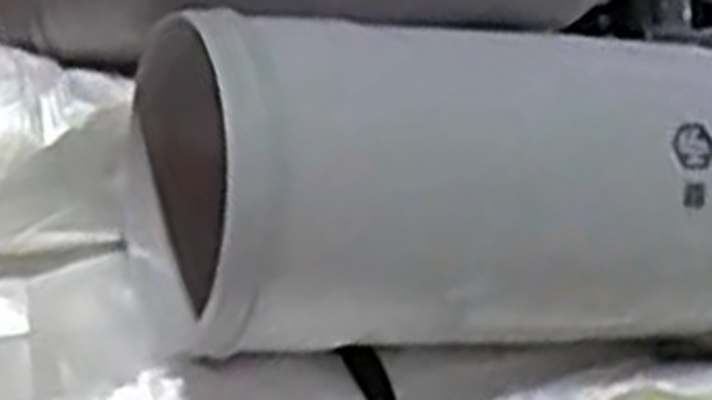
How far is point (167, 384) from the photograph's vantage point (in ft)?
2.22

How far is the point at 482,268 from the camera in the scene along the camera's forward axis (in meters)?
0.69

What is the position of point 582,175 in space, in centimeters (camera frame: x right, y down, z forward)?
(9.9, -1.1, 68.1)

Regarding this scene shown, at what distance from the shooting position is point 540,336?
747 mm

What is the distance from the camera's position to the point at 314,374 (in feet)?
2.31

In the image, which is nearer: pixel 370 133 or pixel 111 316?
pixel 370 133

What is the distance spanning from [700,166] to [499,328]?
0.389 feet

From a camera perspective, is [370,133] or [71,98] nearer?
[370,133]

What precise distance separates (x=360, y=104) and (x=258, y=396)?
0.14m

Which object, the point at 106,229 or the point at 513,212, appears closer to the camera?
the point at 513,212

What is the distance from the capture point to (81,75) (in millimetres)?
771

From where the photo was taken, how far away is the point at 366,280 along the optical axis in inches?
26.14

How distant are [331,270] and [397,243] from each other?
0.03 m

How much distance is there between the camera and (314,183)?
63.8 centimetres

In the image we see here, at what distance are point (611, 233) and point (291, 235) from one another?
0.517 ft

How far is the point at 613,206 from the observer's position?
0.69 meters

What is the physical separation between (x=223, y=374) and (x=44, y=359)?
0.274 feet

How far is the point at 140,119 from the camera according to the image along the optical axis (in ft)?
2.51

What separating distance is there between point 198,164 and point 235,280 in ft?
0.51

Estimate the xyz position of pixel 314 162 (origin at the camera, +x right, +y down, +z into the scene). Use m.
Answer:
(-0.017, -0.015, 0.641)

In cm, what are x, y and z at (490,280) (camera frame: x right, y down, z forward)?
(6.0, 3.6, 69.4)
